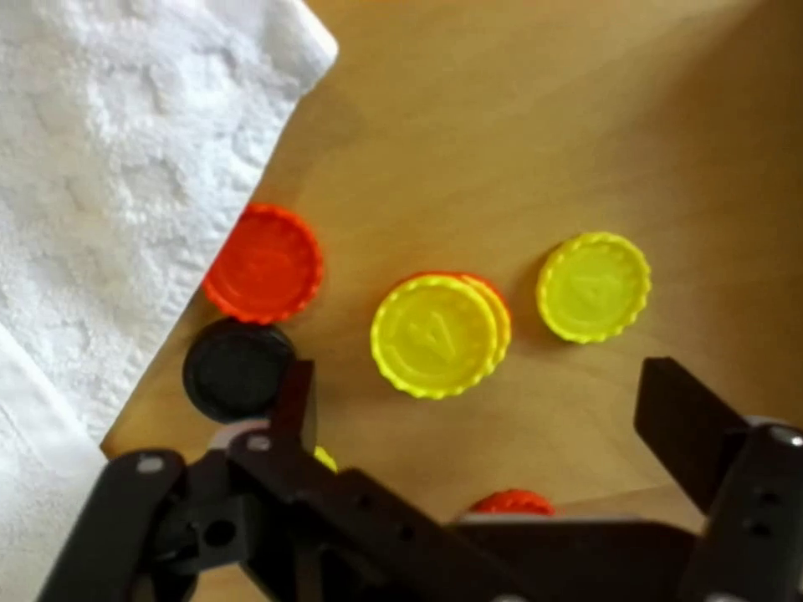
Q: Which side of the black disc at pixel (x=237, y=370) is the midpoint between the black disc at pixel (x=237, y=370) and the stacked discs, right or left?
A: Right
Q: If the stacked discs tows the loose yellow disc at pixel (x=594, y=288) behind it, which way is the pair heading in the image, left or right?
A: Left
Q: Which way should the wrist shift in the image, left or right, to go from hovering above the red disc at pixel (x=265, y=263) to hovering above the loose yellow disc at pixel (x=594, y=288)?
A: Right
